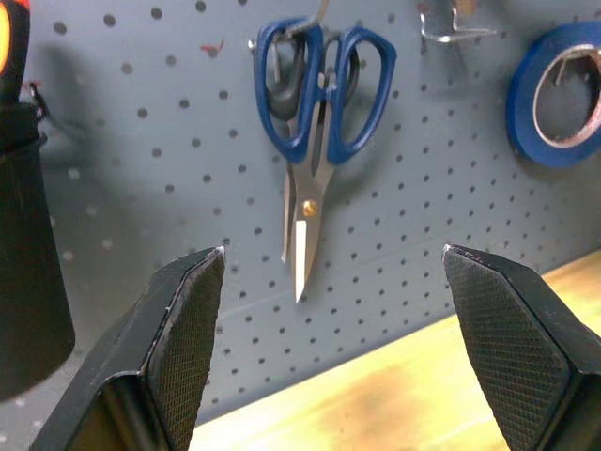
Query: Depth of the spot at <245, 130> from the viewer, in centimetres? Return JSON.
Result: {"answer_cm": 25}
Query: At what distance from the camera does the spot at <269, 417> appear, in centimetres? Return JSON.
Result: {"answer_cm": 32}
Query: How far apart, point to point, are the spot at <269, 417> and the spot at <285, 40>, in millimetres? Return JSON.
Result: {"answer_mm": 296}
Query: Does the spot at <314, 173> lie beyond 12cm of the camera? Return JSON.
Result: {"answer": true}
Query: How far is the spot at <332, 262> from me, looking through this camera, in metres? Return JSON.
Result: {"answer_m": 0.32}
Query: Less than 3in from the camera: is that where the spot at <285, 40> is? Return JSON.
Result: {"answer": false}
